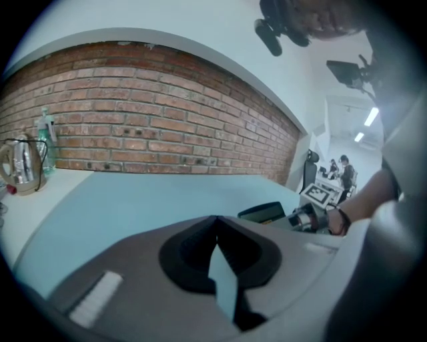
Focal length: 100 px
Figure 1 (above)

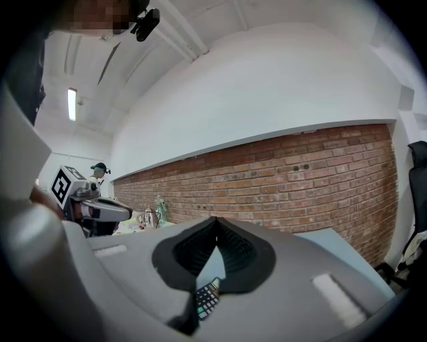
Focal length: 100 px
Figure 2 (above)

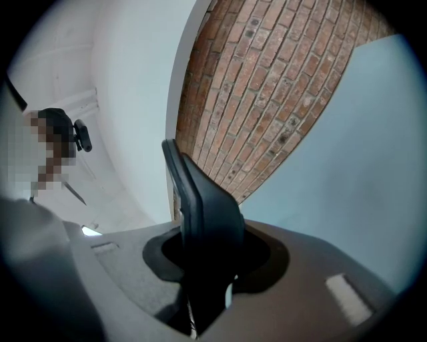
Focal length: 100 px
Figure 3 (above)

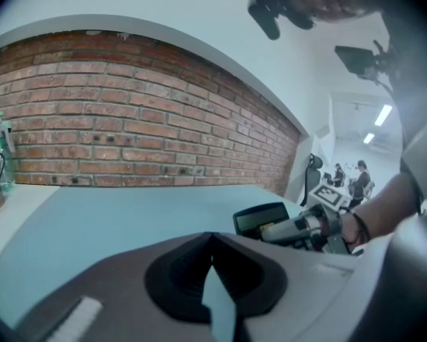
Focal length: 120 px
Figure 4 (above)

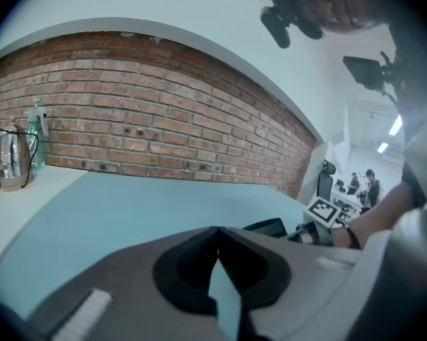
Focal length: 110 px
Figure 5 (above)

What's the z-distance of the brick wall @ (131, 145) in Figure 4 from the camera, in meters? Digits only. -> 0.424
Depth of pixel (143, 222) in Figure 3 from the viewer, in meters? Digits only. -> 3.071
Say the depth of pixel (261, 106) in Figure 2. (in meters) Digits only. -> 0.556
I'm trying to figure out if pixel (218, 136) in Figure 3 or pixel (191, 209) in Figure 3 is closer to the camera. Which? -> pixel (191, 209) in Figure 3
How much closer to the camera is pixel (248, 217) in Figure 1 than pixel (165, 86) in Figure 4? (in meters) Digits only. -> 0.227
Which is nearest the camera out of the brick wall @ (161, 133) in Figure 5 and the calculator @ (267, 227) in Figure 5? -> calculator
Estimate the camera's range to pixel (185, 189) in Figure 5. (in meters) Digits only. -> 0.516
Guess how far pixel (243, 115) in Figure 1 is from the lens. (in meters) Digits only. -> 0.654
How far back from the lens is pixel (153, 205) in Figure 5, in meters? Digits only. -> 0.343
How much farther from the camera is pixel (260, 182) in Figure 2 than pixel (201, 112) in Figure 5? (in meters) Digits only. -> 0.118
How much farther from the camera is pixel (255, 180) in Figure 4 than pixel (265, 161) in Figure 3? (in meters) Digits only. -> 0.438
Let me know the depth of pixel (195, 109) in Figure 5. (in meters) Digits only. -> 0.523
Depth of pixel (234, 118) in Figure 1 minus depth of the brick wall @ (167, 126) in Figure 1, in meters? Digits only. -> 0.173
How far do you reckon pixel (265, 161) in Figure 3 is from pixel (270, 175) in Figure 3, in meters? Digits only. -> 0.099
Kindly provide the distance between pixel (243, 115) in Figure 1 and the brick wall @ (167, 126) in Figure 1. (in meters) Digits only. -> 0.507
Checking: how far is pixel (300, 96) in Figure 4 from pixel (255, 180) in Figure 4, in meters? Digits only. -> 0.909
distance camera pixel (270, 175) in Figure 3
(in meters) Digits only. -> 0.574
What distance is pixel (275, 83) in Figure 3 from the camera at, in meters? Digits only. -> 0.317
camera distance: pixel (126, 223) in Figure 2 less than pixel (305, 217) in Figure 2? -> no
